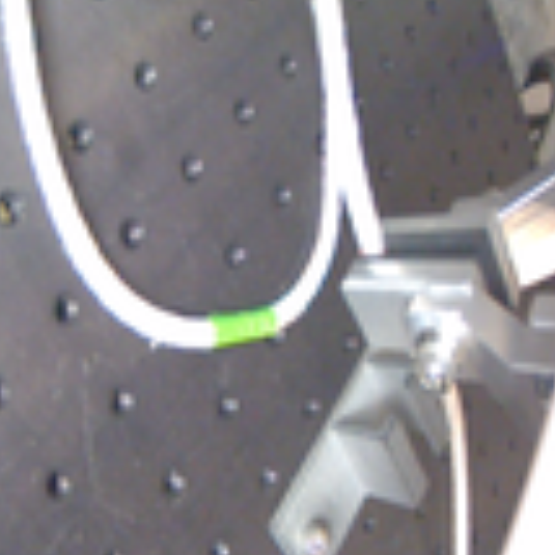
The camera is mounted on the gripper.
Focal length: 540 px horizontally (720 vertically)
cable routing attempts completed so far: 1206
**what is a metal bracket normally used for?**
it's normally used to hold or mount parts firmly in place.

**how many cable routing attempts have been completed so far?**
1206 cable routing attempts have been completed so far.

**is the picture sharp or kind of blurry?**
it's pretty blurry and low-res, with the brightest parts washed out.

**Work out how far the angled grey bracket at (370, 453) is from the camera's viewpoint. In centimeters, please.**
18 cm.

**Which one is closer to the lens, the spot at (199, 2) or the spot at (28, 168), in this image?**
The spot at (28, 168).

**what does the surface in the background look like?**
it's a dark, flat surface dotted with rows of small holes or bumps.

